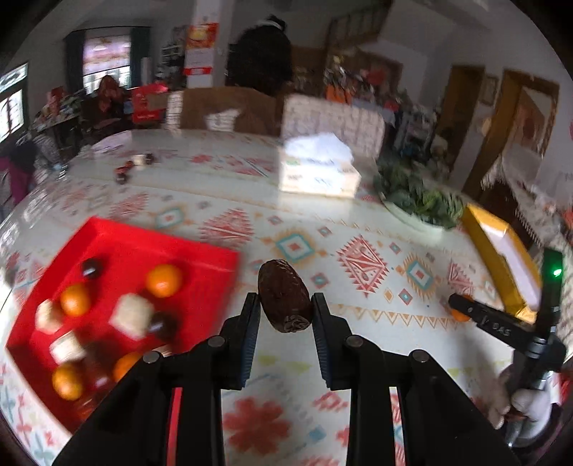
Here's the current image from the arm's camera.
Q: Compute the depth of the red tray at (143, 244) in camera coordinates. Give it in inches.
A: 9.1
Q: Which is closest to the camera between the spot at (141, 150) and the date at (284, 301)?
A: date at (284, 301)
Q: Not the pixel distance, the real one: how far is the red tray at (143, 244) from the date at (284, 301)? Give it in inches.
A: 8.5
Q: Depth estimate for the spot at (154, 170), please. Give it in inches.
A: 15.4
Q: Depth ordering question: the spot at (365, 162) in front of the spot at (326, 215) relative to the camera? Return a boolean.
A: False
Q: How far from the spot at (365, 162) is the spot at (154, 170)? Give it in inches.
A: 21.0
